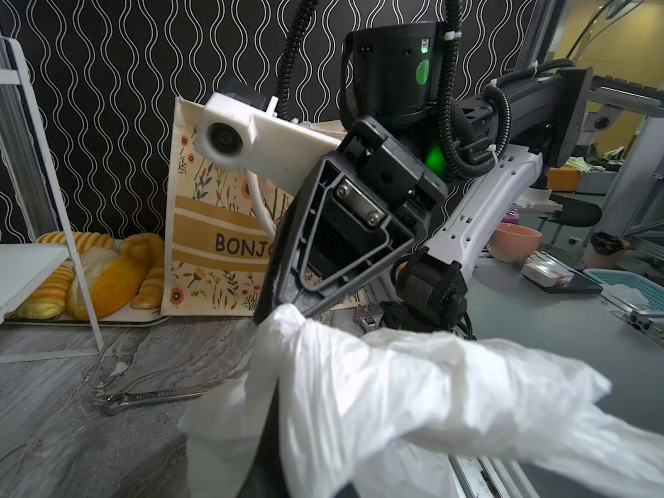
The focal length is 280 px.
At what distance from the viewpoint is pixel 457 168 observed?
0.239 m

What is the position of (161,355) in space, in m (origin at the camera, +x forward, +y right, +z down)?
(0.387, -0.248, 0.143)

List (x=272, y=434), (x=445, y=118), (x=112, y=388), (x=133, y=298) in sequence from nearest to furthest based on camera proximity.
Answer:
(x=272, y=434) < (x=445, y=118) < (x=112, y=388) < (x=133, y=298)

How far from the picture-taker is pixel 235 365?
395 mm

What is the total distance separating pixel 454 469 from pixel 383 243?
31.6 centimetres

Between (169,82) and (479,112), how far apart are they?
1.766 feet

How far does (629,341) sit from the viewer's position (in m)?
0.580

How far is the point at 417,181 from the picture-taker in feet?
0.495

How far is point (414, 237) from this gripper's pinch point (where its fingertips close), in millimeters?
96

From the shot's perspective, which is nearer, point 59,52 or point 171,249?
point 171,249

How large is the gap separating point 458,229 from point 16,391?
0.596 metres

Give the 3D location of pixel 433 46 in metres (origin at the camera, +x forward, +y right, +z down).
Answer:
(0.183, 0.065, -0.123)

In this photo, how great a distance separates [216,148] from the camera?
16.3 cm

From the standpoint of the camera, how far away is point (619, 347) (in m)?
0.560

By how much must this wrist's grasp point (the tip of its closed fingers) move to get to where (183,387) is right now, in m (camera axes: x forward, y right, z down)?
(0.258, -0.184, 0.123)

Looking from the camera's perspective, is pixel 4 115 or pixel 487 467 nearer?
pixel 487 467

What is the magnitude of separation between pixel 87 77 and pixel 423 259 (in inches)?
26.98

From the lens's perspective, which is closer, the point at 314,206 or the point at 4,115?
the point at 314,206

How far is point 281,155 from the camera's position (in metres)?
0.170

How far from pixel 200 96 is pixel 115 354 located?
45.1cm

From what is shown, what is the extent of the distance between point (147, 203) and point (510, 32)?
82.8 cm

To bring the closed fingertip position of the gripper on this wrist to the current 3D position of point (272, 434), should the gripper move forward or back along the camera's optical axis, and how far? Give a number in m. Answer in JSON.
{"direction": "back", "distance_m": 0.022}

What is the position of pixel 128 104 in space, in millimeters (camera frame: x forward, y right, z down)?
(505, -411, -272)

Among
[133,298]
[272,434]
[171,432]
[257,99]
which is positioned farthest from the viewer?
[133,298]

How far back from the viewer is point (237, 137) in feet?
0.516

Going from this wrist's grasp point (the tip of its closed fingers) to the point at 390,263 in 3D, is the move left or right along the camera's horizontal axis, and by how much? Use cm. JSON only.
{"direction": "right", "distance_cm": 4.1}

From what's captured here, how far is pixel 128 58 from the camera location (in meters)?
0.470
